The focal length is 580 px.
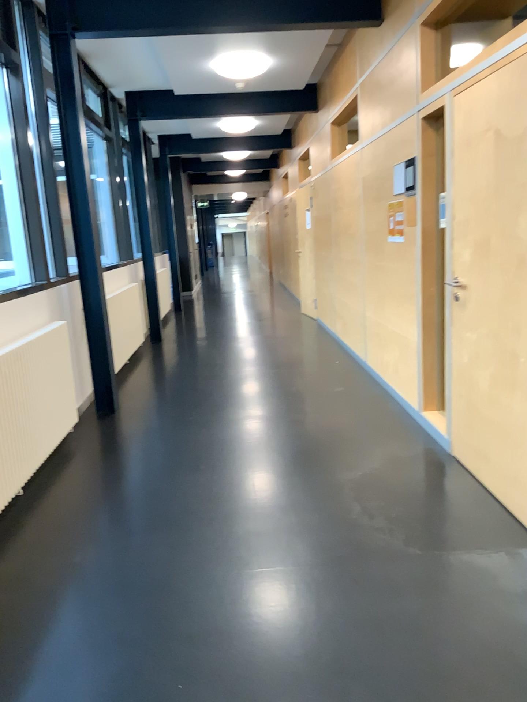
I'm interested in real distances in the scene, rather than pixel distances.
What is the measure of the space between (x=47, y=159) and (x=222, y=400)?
2.28 m

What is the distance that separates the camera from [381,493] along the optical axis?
9.97 feet

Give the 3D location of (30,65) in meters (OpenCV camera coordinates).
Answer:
(-1.60, -1.91, 4.01)

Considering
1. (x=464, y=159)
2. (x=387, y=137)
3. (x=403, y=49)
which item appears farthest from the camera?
(x=387, y=137)

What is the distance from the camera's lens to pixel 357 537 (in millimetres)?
2629

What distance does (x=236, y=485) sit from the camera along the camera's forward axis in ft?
10.6

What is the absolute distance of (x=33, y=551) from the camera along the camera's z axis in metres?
2.68

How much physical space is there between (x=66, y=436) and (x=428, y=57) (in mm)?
3459

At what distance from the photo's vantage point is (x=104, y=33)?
13.7 ft

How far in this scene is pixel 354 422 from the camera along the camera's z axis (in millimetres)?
4137

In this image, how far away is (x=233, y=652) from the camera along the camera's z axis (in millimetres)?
1954

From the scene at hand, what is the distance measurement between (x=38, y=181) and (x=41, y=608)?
307cm

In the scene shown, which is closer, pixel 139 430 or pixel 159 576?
pixel 159 576

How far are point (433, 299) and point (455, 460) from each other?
1.05 metres

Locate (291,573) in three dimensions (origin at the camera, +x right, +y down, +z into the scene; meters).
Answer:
(0.12, 0.94, 2.38)

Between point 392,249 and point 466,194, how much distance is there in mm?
1440

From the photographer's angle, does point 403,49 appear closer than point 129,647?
No

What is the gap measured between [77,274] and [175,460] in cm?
186

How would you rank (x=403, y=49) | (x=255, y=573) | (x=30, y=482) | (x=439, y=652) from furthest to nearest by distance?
(x=403, y=49), (x=30, y=482), (x=255, y=573), (x=439, y=652)

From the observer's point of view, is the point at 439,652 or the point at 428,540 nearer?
the point at 439,652

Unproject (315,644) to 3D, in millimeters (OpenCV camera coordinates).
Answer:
(180, 1016, 1967)

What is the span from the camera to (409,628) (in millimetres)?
2016

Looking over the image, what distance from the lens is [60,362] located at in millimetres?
4004
